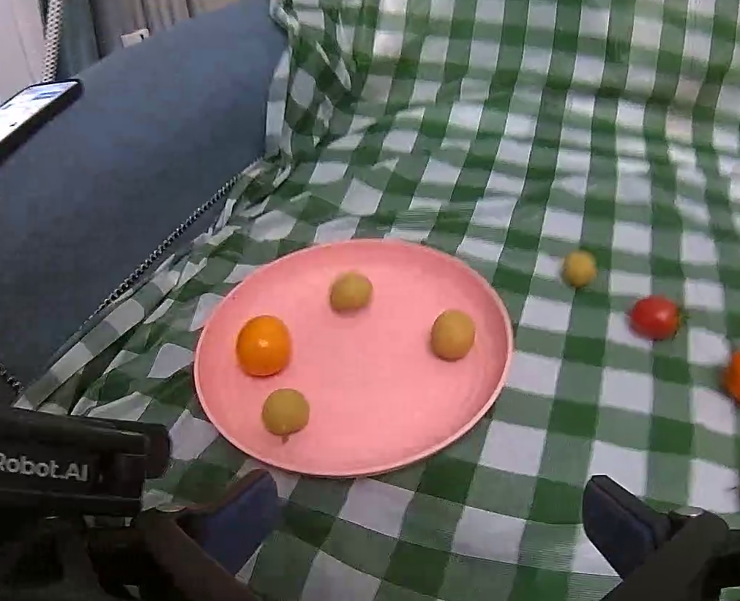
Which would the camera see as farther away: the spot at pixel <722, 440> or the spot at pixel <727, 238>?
spot at pixel <727, 238>
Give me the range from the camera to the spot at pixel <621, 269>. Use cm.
41.5
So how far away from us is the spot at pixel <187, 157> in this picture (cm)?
44.0
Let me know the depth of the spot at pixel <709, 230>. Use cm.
42.8
